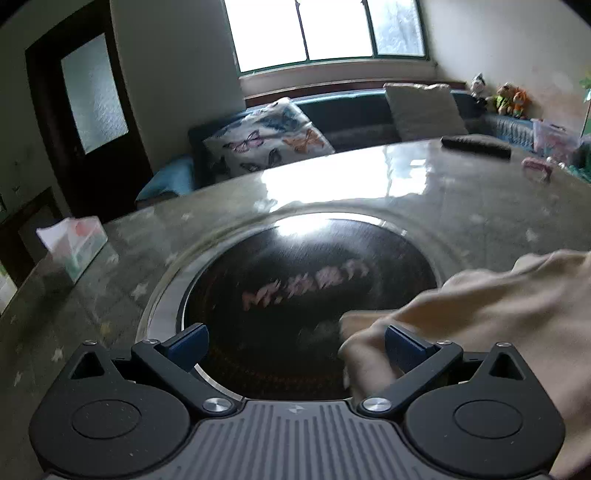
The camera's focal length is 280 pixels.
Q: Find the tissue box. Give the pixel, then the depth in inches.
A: (74, 244), 12.2 inches
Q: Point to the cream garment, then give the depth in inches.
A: (480, 314), 5.5 inches
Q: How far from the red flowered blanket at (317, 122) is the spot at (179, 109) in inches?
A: I don't see the red flowered blanket anywhere in the frame.
